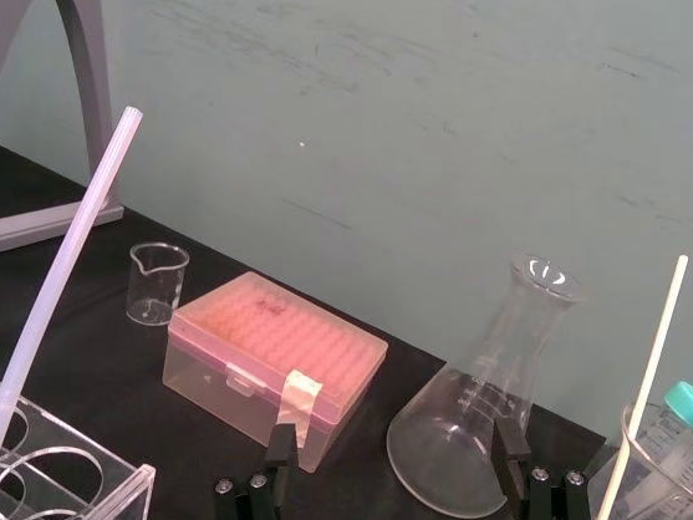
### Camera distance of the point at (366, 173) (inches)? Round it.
26 in.

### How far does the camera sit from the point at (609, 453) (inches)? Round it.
11 in.

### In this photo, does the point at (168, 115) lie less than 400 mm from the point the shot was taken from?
No.

